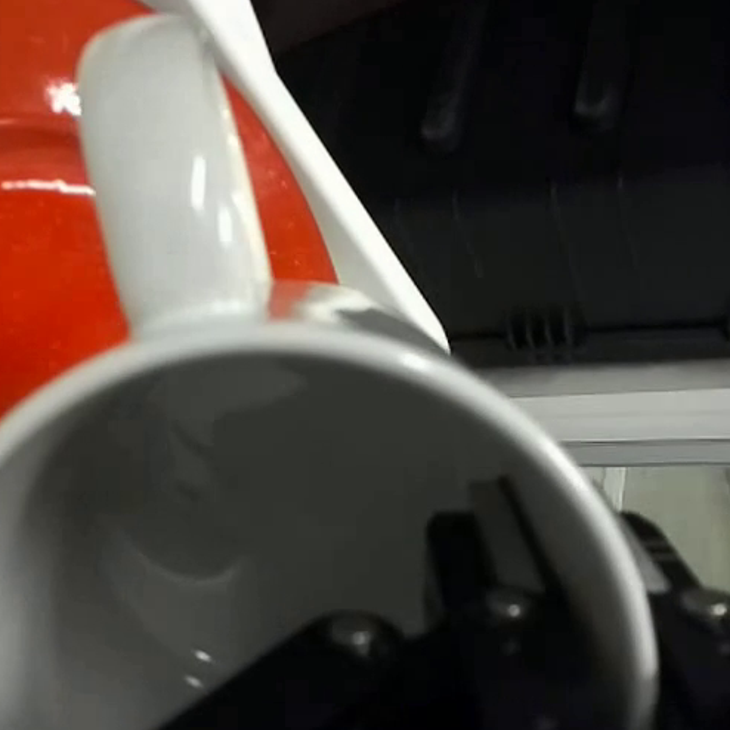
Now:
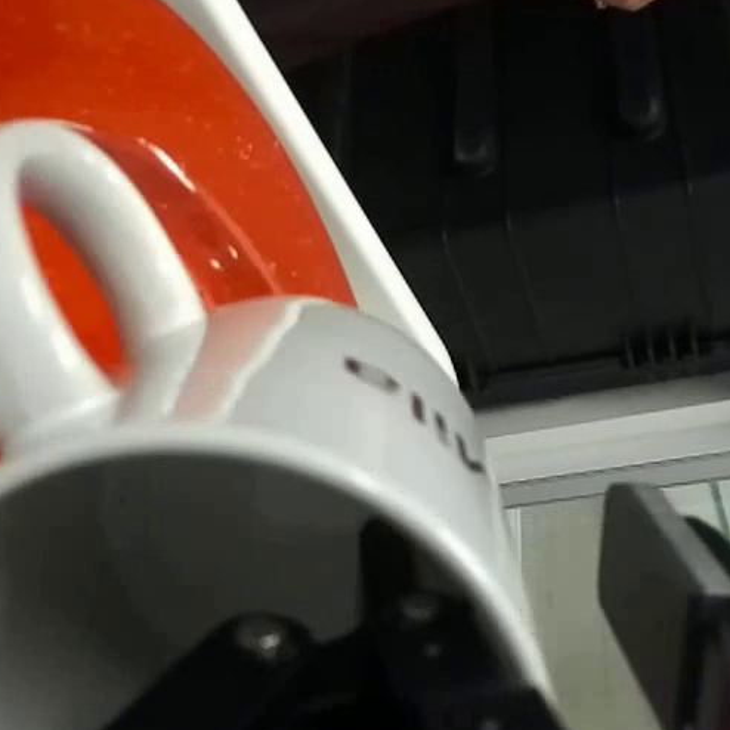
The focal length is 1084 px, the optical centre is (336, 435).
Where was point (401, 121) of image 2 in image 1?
[526, 67]
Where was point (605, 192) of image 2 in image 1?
[722, 160]
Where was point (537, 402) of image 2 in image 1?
[633, 365]
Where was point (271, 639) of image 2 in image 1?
on the gripper
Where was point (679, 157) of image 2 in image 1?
out of view
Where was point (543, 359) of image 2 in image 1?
[643, 322]
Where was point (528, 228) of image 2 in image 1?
[639, 189]
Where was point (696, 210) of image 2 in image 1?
out of view
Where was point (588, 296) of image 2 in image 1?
[695, 263]
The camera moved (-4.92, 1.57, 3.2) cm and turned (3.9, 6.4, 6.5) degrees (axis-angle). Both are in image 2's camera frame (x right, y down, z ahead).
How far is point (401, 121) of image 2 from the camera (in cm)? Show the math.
Match in image 1: (526, 67)
Lens distortion: small
Corrected for the turn = (526, 67) rotated by (-3.9, -6.4, -6.5) degrees = (363, 139)
Disparity in x = 363 - 401 = -38 px
Pixels from centre = 363 - 336 = 27 px
Depth = (focal length * move right - pixels from centre * move ahead) / disparity = (1084 * (-4.92) - 27 * 3.2) / (-38) = (-5333.28 - 86.4) / (-38) = -5419.68 / (-38) = 142.6 cm
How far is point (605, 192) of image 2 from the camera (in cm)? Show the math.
Match in image 1: (722, 160)
Lens distortion: small
Corrected for the turn = (722, 160) rotated by (-3.9, -6.4, -6.5) degrees = (558, 211)
Disparity in x = 558 - 605 = -47 px
Pixels from centre = 558 - 336 = 222 px
Depth = (focal length * move right - pixels from centre * move ahead) / disparity = (1084 * (-4.92) - 222 * 3.2) / (-47) = (-5333.28 - 710.4) / (-47) = -6043.68 / (-47) = 128.6 cm
